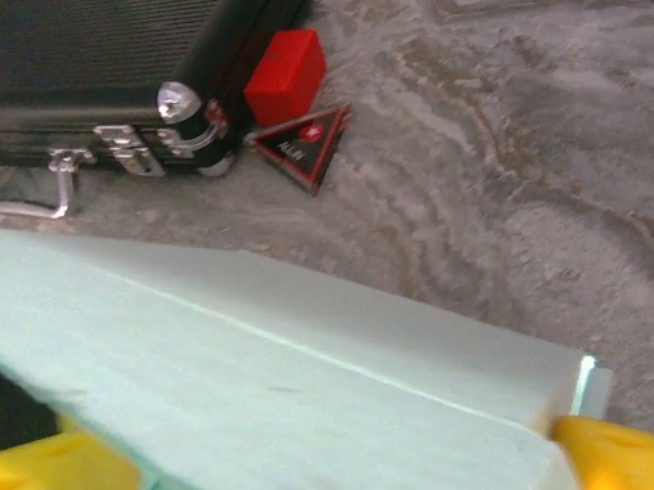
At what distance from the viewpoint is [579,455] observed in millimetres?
81

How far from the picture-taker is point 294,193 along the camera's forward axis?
0.944ft

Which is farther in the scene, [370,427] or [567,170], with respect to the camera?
[567,170]

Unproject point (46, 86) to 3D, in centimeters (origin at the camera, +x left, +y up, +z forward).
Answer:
(16.5, 9.4, 30.0)

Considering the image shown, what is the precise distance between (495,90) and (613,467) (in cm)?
25.7

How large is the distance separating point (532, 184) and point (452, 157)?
0.147 feet

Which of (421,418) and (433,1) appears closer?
(421,418)

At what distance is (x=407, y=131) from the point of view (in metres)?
0.291

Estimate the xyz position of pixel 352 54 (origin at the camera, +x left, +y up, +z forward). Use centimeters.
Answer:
(-1.7, 13.1, 34.8)

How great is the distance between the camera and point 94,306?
134 millimetres

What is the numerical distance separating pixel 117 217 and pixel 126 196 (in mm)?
17

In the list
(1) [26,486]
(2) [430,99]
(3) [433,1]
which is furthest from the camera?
(3) [433,1]

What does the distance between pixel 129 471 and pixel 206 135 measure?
0.703ft

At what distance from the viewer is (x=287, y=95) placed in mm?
298

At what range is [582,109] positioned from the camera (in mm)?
265

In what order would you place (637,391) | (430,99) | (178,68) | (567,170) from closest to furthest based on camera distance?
(637,391), (567,170), (178,68), (430,99)

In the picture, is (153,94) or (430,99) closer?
(153,94)

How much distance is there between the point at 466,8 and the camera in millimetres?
342

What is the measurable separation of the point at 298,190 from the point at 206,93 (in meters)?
0.072

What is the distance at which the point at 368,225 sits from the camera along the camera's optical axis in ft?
0.853

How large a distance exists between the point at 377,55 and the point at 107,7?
0.183 metres

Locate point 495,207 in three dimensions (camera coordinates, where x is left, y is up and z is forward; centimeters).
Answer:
(-8.2, 1.8, 24.5)

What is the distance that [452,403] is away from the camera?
109 mm
